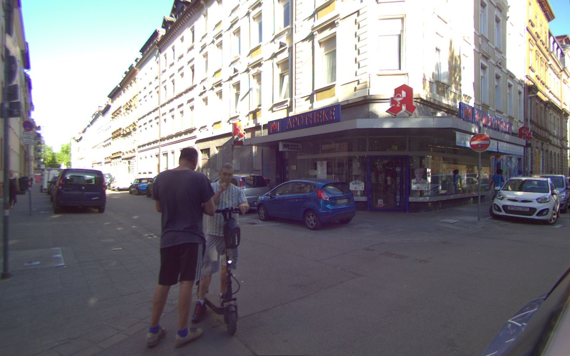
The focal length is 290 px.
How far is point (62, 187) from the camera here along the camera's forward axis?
1166cm

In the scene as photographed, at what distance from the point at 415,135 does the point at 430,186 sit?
2.31 metres

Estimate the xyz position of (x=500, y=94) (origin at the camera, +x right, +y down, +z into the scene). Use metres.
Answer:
(13.66, -4.78, 18.31)

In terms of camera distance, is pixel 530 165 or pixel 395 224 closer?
pixel 395 224

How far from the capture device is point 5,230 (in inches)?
307

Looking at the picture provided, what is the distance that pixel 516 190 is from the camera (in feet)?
32.8

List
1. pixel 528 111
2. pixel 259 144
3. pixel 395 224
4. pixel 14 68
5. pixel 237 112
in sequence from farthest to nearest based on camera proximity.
1. pixel 528 111
2. pixel 237 112
3. pixel 259 144
4. pixel 395 224
5. pixel 14 68

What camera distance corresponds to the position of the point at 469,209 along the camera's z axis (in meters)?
12.1

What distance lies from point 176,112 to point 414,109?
2278cm

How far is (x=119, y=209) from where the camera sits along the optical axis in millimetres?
13913

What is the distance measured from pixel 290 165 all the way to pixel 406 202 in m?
5.78

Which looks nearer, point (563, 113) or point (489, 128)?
point (489, 128)

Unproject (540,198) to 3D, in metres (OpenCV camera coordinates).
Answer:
(8.22, 0.72, 9.35)

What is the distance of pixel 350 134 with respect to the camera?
12.1 metres

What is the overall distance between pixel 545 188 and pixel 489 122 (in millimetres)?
3421

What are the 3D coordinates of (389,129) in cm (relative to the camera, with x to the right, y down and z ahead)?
(394, -157, 1070)

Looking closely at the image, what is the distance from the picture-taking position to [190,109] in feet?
84.5

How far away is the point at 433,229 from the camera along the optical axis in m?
8.34

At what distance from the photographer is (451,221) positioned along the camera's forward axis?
9443mm

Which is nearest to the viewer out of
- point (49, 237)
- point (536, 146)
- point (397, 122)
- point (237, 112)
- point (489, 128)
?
point (49, 237)

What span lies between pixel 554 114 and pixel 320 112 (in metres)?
31.3

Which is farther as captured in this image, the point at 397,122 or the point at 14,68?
the point at 397,122

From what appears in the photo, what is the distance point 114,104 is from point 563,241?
59.5 m
